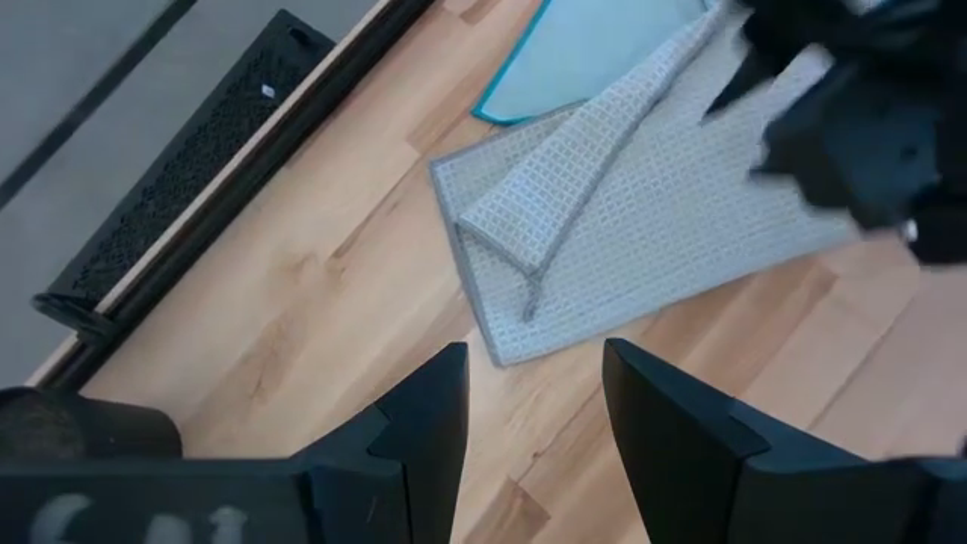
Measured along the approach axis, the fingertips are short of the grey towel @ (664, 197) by 28 centimeters.
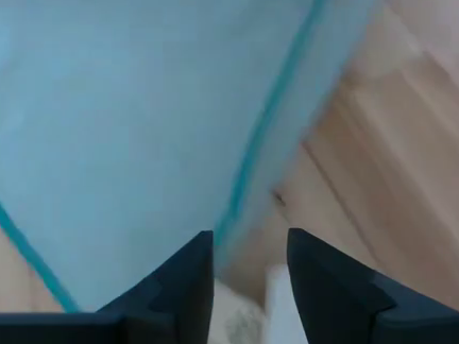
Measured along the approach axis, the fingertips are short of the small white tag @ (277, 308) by 3 centimeters.
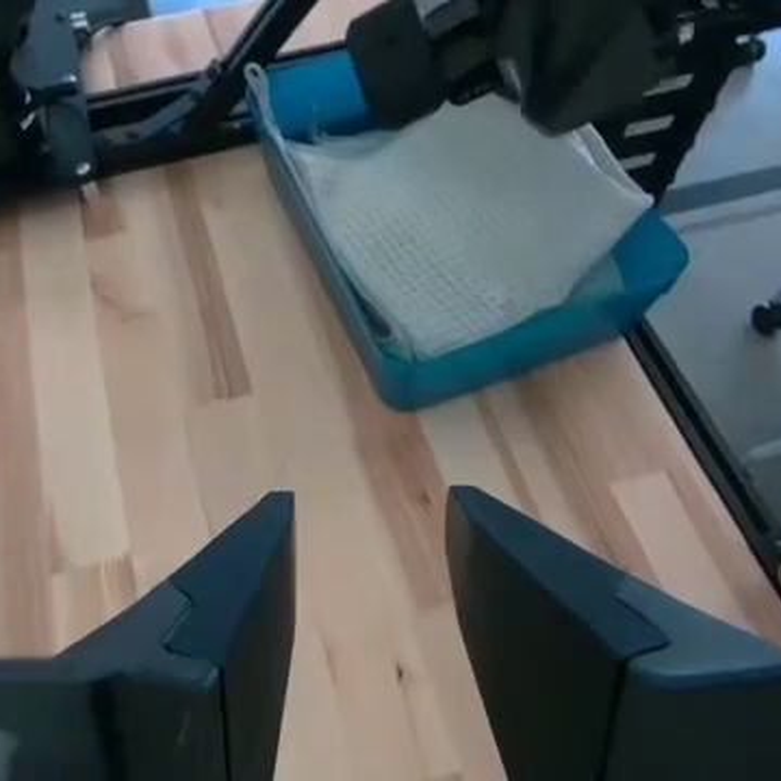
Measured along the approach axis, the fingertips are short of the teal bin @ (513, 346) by 28 centimeters.
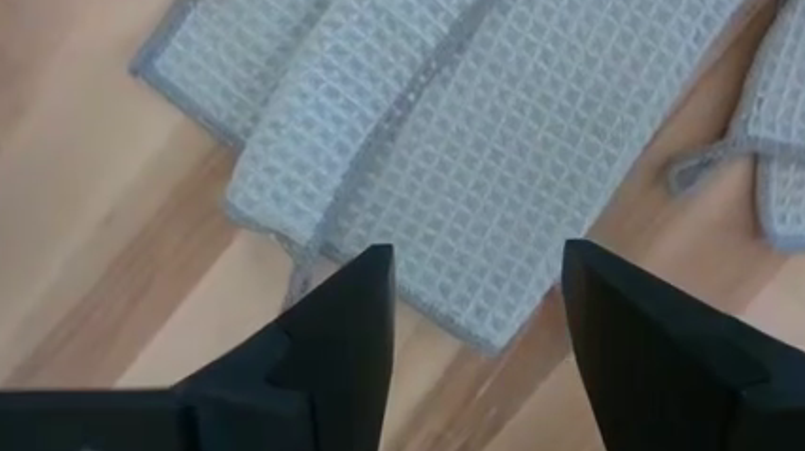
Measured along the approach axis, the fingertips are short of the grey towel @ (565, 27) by 14 centimeters.
